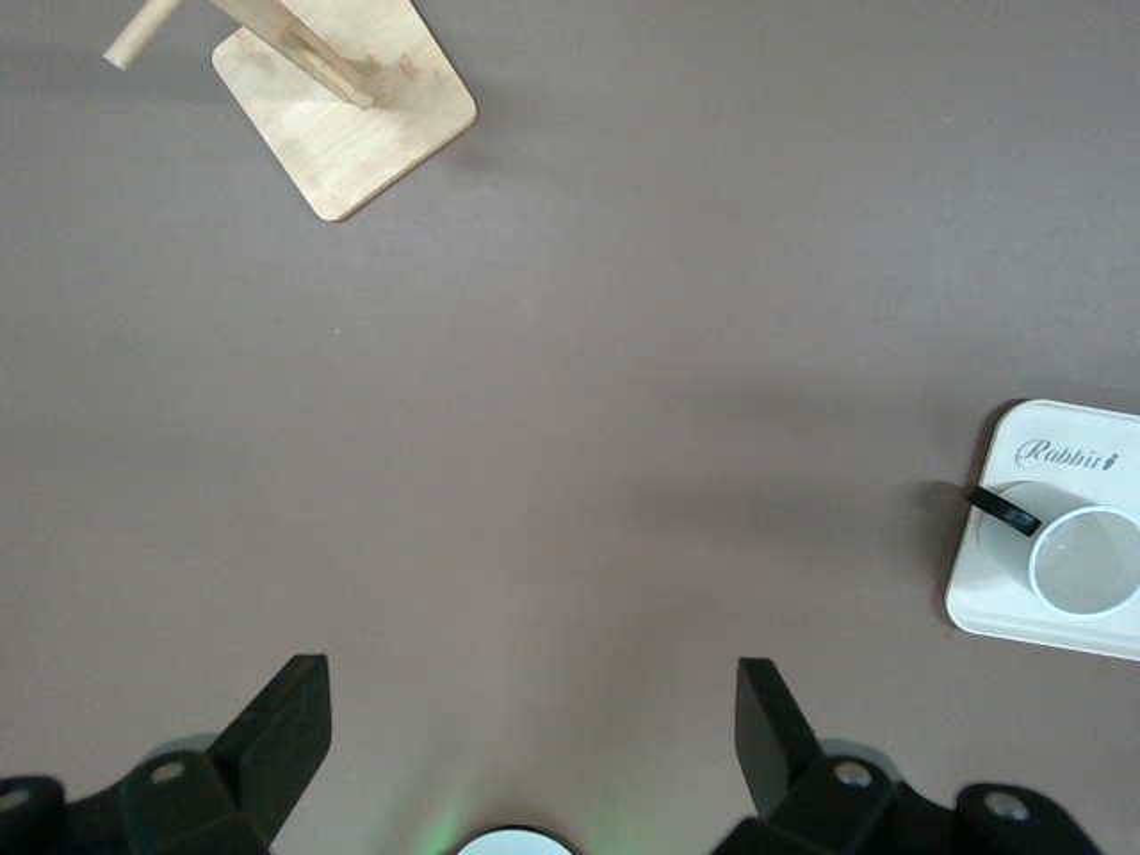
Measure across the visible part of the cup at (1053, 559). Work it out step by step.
Actual size ≈ 10.5 cm
Edge pixels: (1053, 487), (1053, 610)
Apparent size = 610 - 487 = 123 px
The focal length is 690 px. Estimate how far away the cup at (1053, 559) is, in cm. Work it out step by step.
Depth = focal length * actual size / apparent size = 690 * 10.5 / 123 = 58.9 cm
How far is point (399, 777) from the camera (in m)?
0.690
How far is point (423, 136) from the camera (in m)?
0.563
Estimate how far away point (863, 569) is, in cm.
63.1
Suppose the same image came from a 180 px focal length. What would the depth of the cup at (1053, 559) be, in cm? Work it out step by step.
Depth = focal length * actual size / apparent size = 180 * 10.5 / 123 = 15.4 cm
